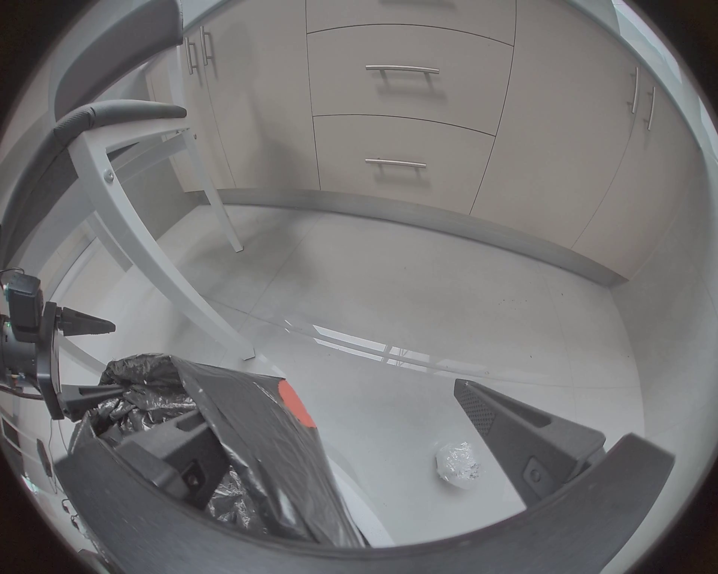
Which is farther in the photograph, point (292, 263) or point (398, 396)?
point (292, 263)

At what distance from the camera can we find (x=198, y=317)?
0.221m

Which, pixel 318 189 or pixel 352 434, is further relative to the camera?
pixel 318 189

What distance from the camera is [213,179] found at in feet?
2.045

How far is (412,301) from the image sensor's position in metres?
0.441

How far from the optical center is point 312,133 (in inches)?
17.06

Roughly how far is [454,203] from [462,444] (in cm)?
54.4

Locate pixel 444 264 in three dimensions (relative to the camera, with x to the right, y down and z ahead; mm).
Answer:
(243, -64, 518)

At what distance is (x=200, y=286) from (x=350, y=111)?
0.622 m

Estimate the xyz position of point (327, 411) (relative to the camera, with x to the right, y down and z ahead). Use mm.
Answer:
(-53, 213, 296)

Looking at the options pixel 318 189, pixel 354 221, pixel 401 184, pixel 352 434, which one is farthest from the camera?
pixel 354 221

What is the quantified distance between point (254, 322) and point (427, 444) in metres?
0.421

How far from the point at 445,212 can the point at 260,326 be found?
1.992ft

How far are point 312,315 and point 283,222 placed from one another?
42.4cm

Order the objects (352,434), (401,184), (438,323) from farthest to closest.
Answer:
(401,184) → (438,323) → (352,434)

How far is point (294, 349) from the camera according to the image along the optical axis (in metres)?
0.367

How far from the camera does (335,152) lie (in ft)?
1.526

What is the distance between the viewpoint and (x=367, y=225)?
2.088 feet

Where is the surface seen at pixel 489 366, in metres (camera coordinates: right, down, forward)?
(0.268, 0.163, 0.335)

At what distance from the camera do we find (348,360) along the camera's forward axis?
35.5cm

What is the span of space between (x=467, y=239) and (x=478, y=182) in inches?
8.79

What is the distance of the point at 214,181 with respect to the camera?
0.628 m

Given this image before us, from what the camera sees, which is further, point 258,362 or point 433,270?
point 433,270
